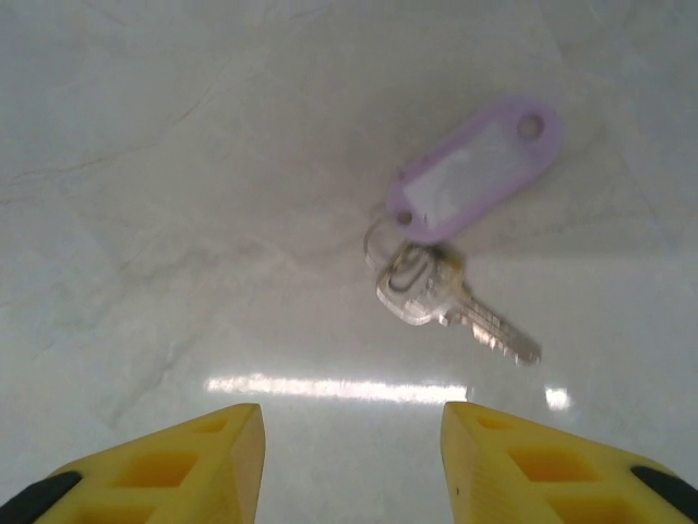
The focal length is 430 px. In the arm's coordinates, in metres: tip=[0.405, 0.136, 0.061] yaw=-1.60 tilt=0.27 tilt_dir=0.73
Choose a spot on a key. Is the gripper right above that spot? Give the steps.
Key: at (447, 297)
Where the gripper would land: (376, 336)
Offset right in the image: about 0.022 m
Offset up in the image: about 0.015 m
Image right, in the arm's axes = (cos(yaw), sin(yaw)) = (cos(-1.60), sin(-1.60)) = (-0.029, -1.000)
Image up, in the arm's axes = (-sin(yaw), cos(yaw)) = (1.000, -0.029)
Move = offset right * image right + offset up * image up = 0.022 * (-0.029, -1.000) + 0.015 * (1.000, -0.029) = (0.014, -0.022) m
New position = tip + move = (0.405, 0.136) + (0.014, -0.022) = (0.419, 0.114) m
Length of the move = sqrt(0.014^2 + (-0.022)^2) = 0.026 m
Lined up (within 0.02 m)? 0.026 >= 0.02, so no
